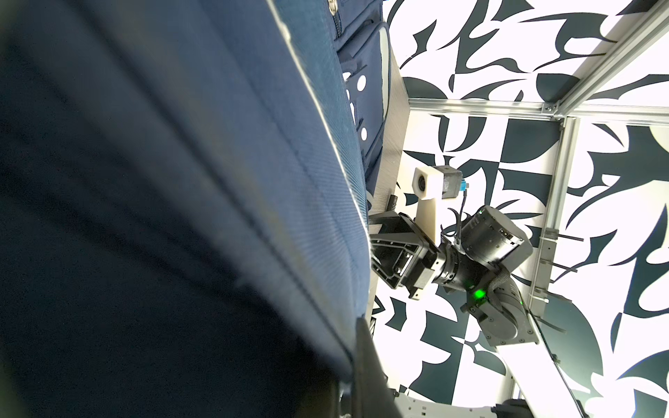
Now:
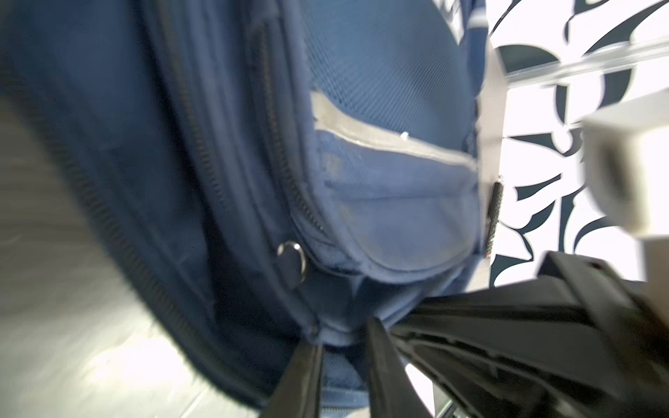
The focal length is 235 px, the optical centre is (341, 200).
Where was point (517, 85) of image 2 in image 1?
[416, 109]
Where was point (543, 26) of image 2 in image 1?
[437, 72]
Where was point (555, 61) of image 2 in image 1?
[443, 98]
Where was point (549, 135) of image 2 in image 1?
[433, 155]
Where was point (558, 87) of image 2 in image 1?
[443, 118]
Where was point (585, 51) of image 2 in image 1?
[461, 97]
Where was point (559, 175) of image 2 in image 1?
hidden
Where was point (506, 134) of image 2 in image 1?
[405, 148]
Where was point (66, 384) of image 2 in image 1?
out of view
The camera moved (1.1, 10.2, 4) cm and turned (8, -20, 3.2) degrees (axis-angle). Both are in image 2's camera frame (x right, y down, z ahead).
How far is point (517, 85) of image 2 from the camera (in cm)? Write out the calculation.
In image 1: (416, 109)
Lens distortion: small, but non-square pixels can throw off triangulation
Depth by eye ≈ 69.7 cm
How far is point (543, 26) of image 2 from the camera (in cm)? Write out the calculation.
In image 1: (437, 72)
Lens distortion: small, but non-square pixels can throw off triangulation
Depth by eye ≈ 53.4 cm
